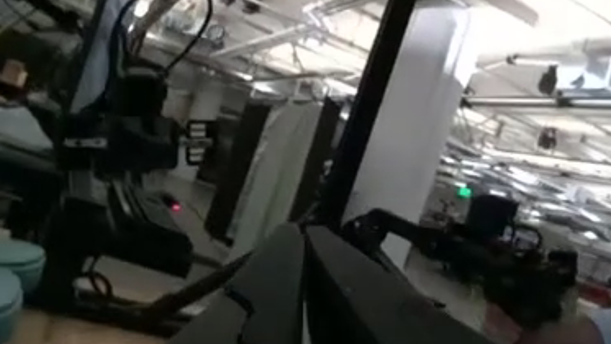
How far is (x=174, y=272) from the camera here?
1070 mm

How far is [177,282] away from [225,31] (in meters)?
4.446

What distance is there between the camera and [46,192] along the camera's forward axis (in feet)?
2.515

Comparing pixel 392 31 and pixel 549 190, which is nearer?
pixel 392 31

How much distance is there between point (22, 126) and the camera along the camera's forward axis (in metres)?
1.116

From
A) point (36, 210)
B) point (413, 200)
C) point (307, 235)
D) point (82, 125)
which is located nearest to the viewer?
point (307, 235)

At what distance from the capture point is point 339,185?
81.8 cm

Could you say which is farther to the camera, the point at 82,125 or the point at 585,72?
the point at 585,72

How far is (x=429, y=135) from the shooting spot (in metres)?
3.952

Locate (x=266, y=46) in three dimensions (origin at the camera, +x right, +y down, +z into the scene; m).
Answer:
(-0.396, -1.237, 5.192)

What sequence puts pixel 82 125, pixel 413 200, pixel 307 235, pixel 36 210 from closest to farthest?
pixel 307 235, pixel 82 125, pixel 36 210, pixel 413 200

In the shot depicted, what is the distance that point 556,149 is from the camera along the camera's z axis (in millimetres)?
5212

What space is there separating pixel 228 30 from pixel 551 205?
11.434 feet

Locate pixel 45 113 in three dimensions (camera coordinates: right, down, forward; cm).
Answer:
(-59.4, -13.2, 115.3)

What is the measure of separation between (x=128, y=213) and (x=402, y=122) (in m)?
3.149

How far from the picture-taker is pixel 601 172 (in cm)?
513.8

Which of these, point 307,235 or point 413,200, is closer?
point 307,235

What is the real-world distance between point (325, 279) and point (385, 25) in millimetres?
796

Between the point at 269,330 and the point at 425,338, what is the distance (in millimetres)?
18

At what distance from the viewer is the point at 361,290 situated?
0.076 meters

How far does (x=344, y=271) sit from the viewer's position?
0.273ft

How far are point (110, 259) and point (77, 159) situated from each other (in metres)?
0.504

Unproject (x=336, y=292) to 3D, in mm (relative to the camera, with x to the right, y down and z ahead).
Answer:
(4, 17, 78)
